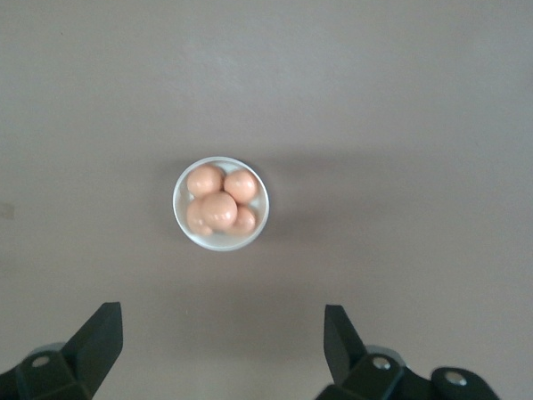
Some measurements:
* **in-plane offset from the gripper axis to the egg @ (x=205, y=181):** left 0.04m; up 0.04m
